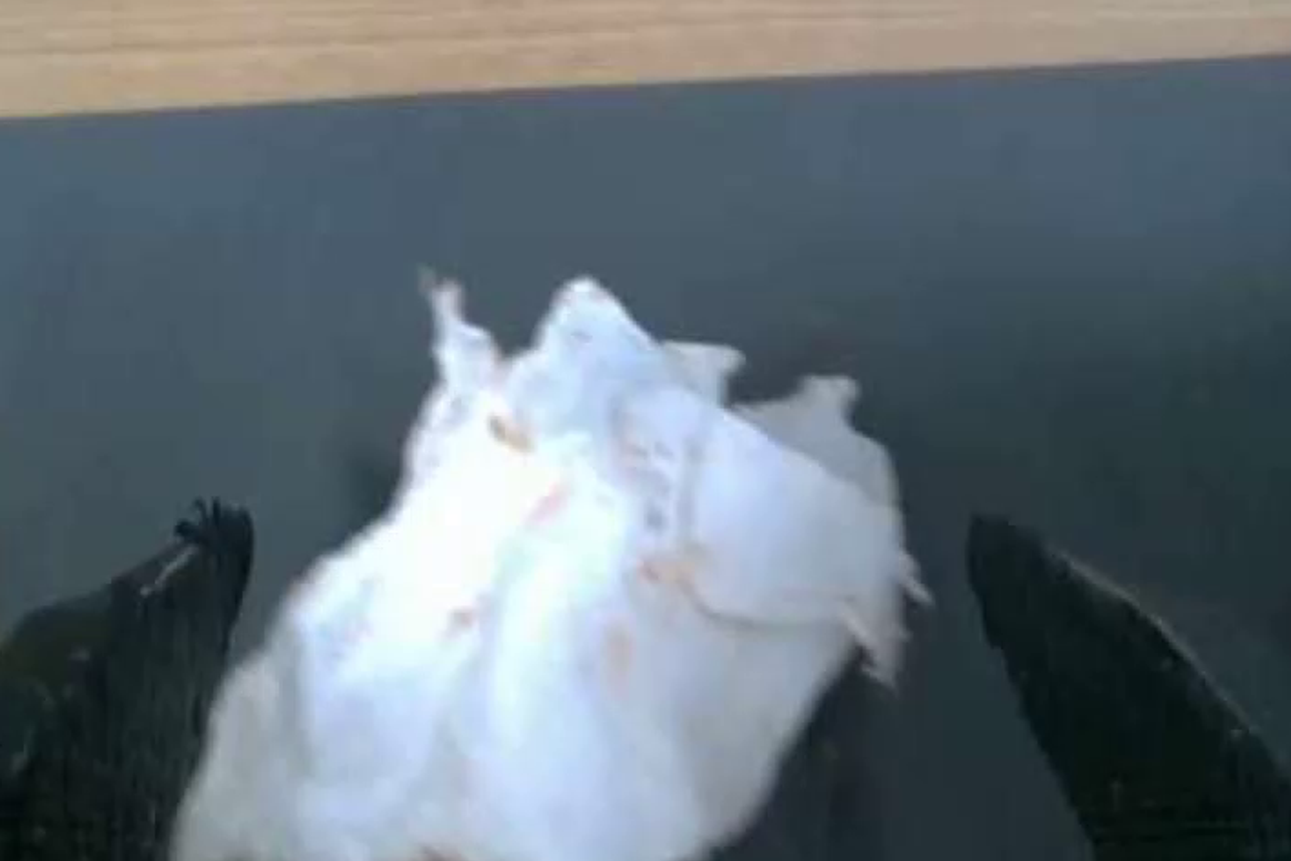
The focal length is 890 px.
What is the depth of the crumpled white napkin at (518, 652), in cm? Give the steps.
Actual size ≈ 6.7 cm
Opposite edges: (326, 555), (774, 783)
Size in pixels = √((774 - 326)² + (783 - 555)²) = 503 px
Distance = focal length · actual size / size in pixels = 890 · 6.7 / 503 = 11.9 cm
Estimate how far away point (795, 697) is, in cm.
12.8
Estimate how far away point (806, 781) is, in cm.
13.6
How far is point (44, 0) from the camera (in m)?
0.206
